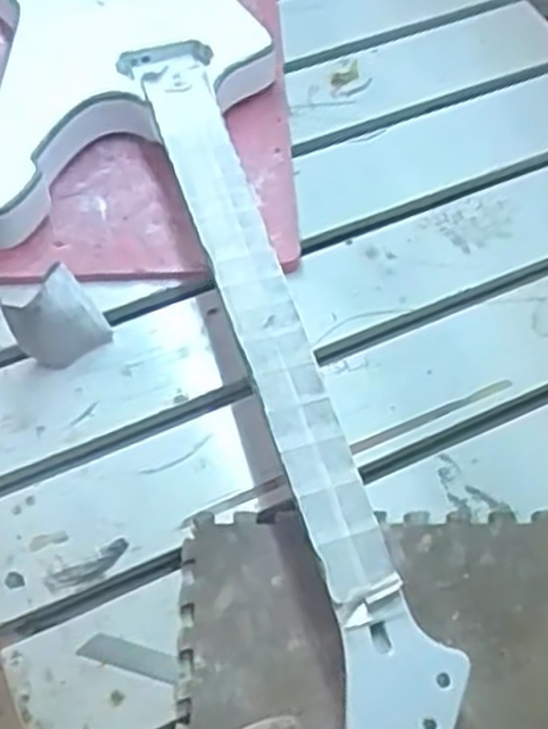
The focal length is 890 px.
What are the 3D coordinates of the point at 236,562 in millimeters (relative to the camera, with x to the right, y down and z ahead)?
(-25, 134, 596)

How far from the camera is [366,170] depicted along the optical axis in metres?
0.80

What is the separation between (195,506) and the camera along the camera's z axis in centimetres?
62.6

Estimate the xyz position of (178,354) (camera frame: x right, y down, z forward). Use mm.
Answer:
(-74, -7, 693)

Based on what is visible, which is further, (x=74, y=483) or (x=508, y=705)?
(x=74, y=483)

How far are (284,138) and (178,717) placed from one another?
50.5 cm

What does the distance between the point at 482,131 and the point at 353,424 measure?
333 mm

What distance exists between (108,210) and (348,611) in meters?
0.40

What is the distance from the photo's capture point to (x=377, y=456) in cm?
65.2

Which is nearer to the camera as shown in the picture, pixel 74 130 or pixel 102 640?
pixel 102 640

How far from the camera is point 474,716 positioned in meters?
0.55

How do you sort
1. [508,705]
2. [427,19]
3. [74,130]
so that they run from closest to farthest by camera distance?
[508,705] → [74,130] → [427,19]

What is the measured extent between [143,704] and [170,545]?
10.5 cm

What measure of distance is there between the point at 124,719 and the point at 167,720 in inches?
1.09

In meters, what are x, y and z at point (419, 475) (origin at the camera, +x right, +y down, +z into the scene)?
(0.106, 0.081, 0.644)

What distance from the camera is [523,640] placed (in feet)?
1.87

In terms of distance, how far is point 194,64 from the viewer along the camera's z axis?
772mm

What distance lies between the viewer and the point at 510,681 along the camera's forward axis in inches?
21.96

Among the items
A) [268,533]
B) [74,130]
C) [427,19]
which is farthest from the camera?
[427,19]

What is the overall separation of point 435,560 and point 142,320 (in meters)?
0.29

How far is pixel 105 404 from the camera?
26.20 inches

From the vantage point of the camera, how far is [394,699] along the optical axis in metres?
0.51

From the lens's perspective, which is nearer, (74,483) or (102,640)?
(102,640)
